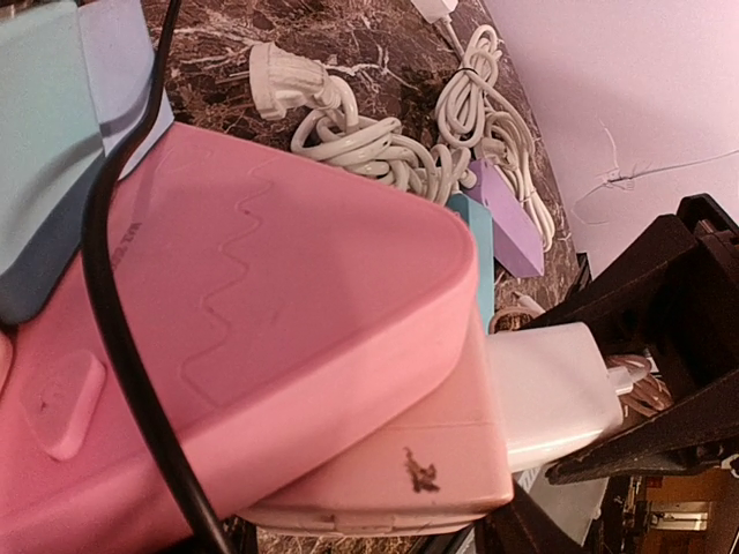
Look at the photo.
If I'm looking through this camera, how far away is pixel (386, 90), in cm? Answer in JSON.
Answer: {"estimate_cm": 29}
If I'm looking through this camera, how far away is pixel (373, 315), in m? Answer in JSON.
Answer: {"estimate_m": 0.05}
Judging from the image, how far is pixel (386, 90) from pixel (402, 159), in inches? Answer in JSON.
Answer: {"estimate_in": 4}
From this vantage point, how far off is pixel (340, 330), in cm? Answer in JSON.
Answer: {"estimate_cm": 5}
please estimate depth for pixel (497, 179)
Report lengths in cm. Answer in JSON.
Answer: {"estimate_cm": 31}
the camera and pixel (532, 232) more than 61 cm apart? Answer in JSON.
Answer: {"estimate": false}
